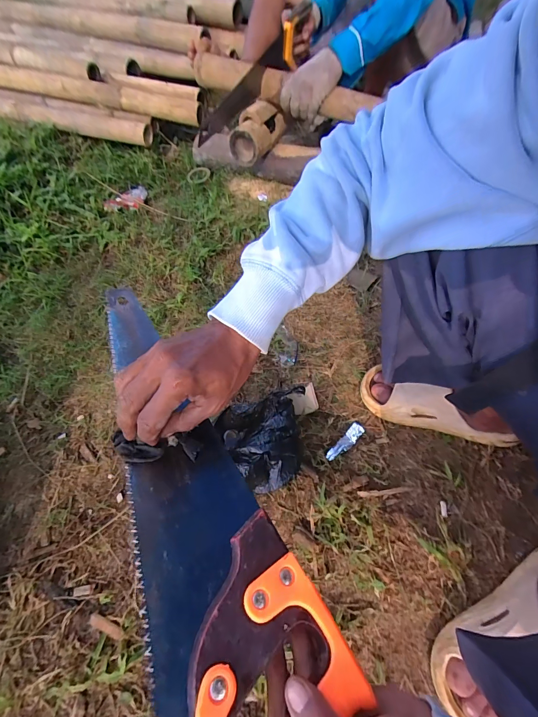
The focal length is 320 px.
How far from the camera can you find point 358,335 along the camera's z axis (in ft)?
2.139

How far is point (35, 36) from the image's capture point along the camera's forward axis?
4.104 ft

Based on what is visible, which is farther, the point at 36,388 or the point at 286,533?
the point at 36,388

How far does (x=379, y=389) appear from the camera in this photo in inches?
21.84

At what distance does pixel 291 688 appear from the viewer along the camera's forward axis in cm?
21.0

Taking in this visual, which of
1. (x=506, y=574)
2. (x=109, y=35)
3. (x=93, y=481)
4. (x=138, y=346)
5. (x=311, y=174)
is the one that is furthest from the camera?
(x=109, y=35)

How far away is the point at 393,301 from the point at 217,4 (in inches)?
60.29

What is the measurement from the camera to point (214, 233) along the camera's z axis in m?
0.825

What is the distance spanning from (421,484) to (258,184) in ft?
2.881

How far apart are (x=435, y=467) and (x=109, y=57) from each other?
1588 millimetres

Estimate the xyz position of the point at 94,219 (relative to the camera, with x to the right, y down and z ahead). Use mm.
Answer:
(-473, -377, 864)

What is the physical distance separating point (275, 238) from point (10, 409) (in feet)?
2.000

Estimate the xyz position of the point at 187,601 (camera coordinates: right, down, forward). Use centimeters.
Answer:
(-6.1, 18.3, 23.9)

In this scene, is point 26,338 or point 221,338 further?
point 26,338

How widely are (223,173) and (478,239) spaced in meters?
0.914

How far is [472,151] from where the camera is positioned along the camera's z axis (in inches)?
8.29

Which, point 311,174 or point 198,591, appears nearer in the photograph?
point 198,591

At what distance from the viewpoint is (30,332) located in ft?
2.186

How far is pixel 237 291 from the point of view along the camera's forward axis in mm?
314

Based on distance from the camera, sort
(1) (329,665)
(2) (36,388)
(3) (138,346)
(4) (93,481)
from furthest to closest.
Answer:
(2) (36,388) > (4) (93,481) > (3) (138,346) > (1) (329,665)

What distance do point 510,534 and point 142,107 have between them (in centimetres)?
131.4

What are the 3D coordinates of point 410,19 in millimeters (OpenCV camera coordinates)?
(310, -743, 695)

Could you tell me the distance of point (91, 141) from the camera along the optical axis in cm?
100.3
